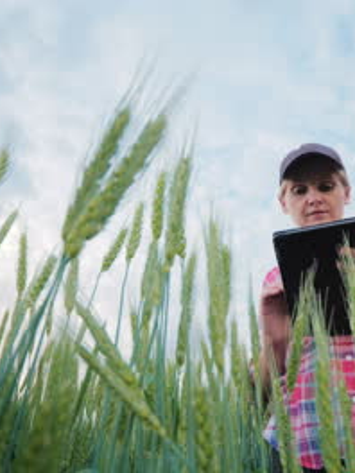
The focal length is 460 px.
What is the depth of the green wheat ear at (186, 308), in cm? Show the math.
Edges: (190, 254), (180, 365)
Physical size ≈ 11.7 cm
Size in the image = sqrt((190 - 180)^2 + (365 - 254)^2) = 111 px
Distance = focal length * physical size / size in the image = 460 * 11.7 / 111 = 48.5 cm
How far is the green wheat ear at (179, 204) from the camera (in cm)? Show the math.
Edges: (180, 158), (171, 265)
Physical size ≈ 11.7 cm
Size in the image = sqrt((180 - 171)^2 + (265 - 158)^2) = 107 px
Distance = focal length * physical size / size in the image = 460 * 11.7 / 107 = 50.3 cm
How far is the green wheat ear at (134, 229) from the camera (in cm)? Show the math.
Edges: (143, 202), (128, 263)
Physical size ≈ 9.6 cm
Size in the image = sqrt((143 - 128)^2 + (263 - 202)^2) = 63 px
Distance = focal length * physical size / size in the image = 460 * 9.6 / 63 = 70.1 cm
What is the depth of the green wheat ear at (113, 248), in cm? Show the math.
Edges: (127, 228), (101, 272)
Physical size ≈ 7.9 cm
Size in the image = sqrt((127 - 101)^2 + (272 - 228)^2) = 51 px
Distance = focal length * physical size / size in the image = 460 * 7.9 / 51 = 71.3 cm
